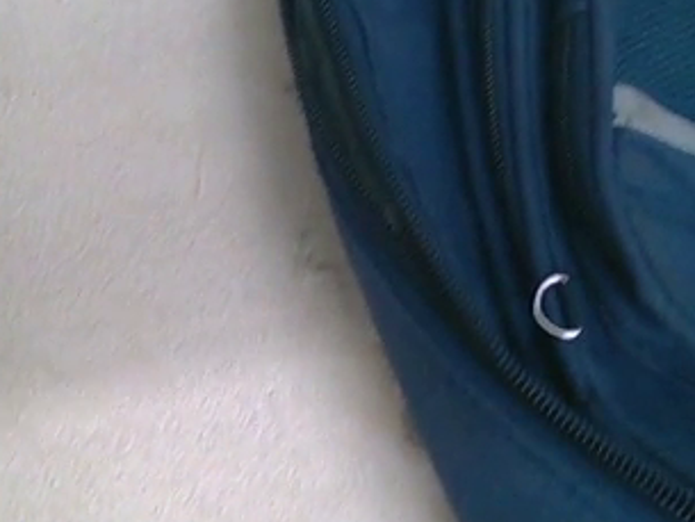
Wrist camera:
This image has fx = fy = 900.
Point (203, 251) to point (28, 119), how far (mm)? Digits only.
Answer:
49
How far is point (203, 251) from where the picture was taken (mm)? Digits only.
Answer:
205
What's the camera's distance to point (331, 256) (mm)? Digits only.
Answer:
215
Range to point (108, 363) (mm)? Digits only.
Answer:
192
How far is point (135, 295) away from point (331, 256) (mm)? Digits only.
Answer:
47
In this picture, how far from the camera is point (135, 295) (mm)? Digits only.
Answer:
197
Point (646, 172) closer than 94 mm to the lens? (yes/no)
Answer:
No
What is the direct line distance between point (238, 119) and point (646, 172) (mm)? Digits only.
Answer:
94
